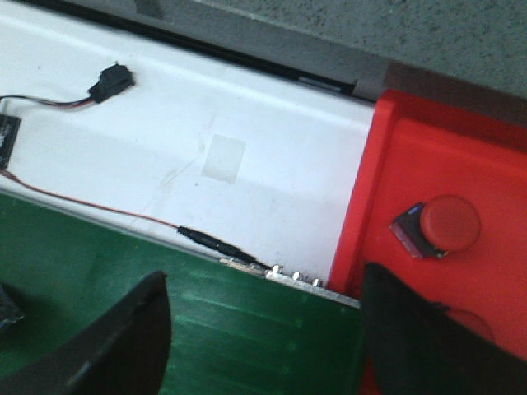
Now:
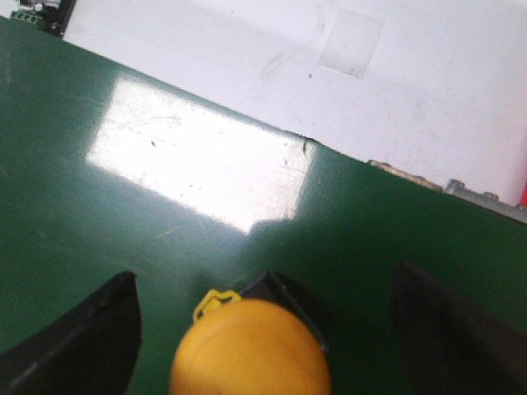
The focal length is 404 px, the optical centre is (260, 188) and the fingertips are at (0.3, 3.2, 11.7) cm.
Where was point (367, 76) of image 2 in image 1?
[237, 182]
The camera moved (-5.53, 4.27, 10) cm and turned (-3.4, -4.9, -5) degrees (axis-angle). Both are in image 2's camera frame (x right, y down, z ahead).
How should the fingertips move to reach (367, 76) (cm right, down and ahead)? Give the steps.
In image 1: (237, 182)
Lens distortion: small
With the camera's turn undone = (237, 182) rotated by (3.4, 4.9, 5) degrees = (273, 158)
Disparity in x = 273 - 367 = -94 px
Pixels from centre = 273 - 260 = 13 px
Depth = (focal length * move right - pixels from centre * move ahead) / disparity = (404 * (-5.53) - 13 * 10) / (-94) = (-2234.12 - 130) / (-94) = -2364.12 / (-94) = 25.2 cm
Right of the camera = (x - centre x) * depth / focal length = (367 - 260) * 25.2 / 404 = 6.7 cm
Down from the camera = (y - centre y) * depth / focal length = (76 - 188) * 25.2 / 404 = -7.0 cm
Offset = (right, down, depth) - fingertips = (6.7, -7.0, 25.2) - (0.3, 3.2, 11.7) = (6.4, -10.2, 13.5) cm
Would the fingertips close on that exact spot? no
